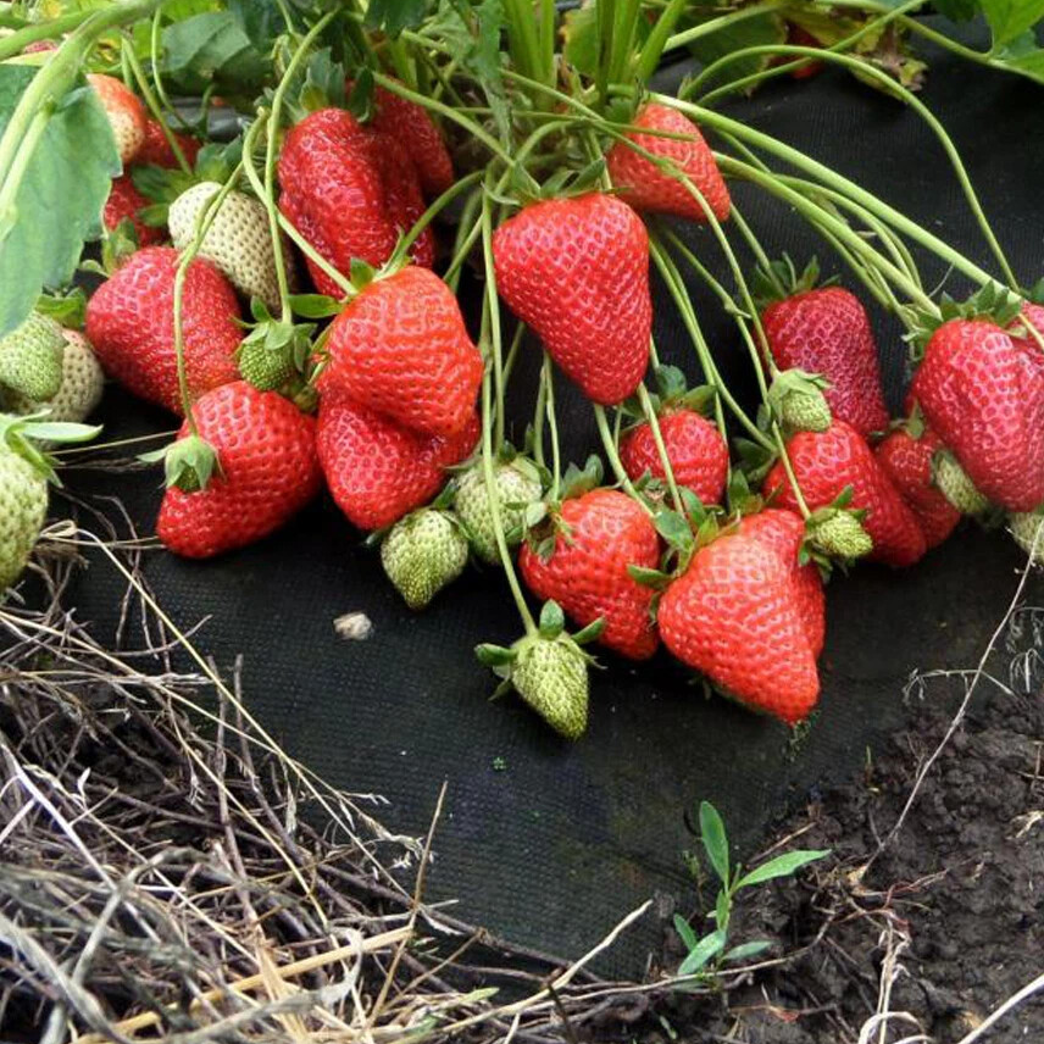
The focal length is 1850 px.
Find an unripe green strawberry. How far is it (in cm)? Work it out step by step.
Pixel: (229, 237)
Edges: (183, 190), (278, 300)
Size in pixels = sqrt((278 - 183)^2 + (300 - 190)^2) = 145 px
Actual size: about 3.6 cm
Depth = focal length * actual size / size in pixels = 1850 * 3.6 / 145 = 45.9 cm
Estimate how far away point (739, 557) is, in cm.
42.7
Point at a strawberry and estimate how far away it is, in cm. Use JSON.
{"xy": [1006, 404], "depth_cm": 44.5}
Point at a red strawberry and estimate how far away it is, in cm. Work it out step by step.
Pixel: (581, 287)
Edges: (547, 200), (623, 398)
Size in pixels = sqrt((623 - 547)^2 + (398 - 200)^2) = 212 px
Actual size: about 5.0 cm
Depth = focal length * actual size / size in pixels = 1850 * 5.0 / 212 = 43.6 cm
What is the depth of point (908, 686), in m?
0.48
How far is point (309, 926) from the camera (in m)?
0.39
